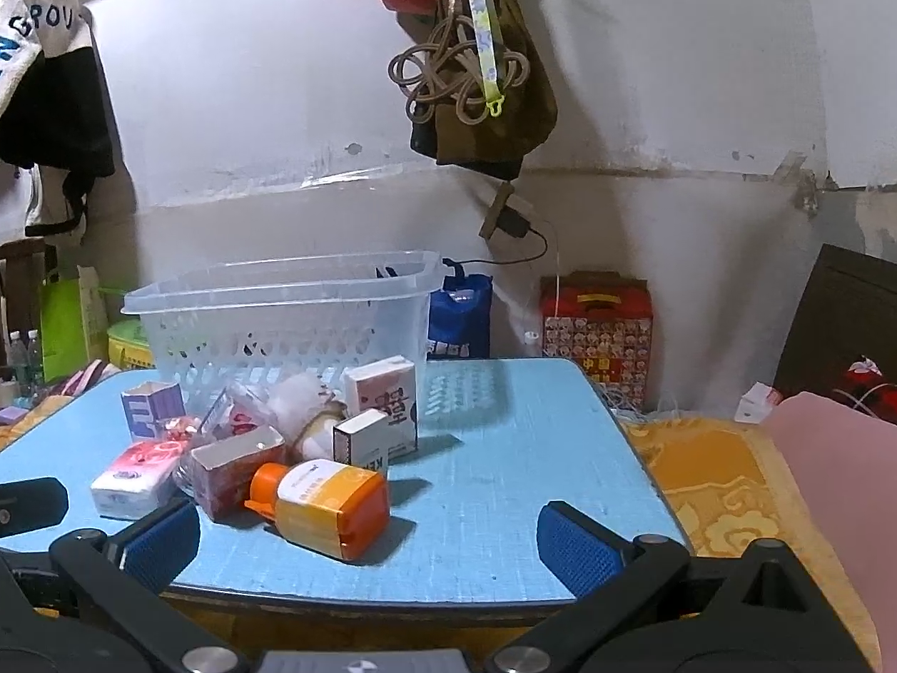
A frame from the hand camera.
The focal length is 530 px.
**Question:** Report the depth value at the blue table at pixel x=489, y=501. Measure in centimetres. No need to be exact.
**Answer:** Around 33cm.

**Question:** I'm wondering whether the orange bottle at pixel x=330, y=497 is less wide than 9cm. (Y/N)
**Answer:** Y.

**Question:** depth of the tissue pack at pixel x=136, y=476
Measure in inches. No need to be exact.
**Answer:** Around 13in.

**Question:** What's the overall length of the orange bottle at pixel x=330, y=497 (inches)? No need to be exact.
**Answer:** Around 3in.

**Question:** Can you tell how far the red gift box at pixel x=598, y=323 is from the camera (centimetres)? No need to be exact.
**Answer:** Around 108cm.

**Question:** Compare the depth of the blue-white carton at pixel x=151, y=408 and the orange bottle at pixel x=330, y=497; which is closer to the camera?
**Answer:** The orange bottle.

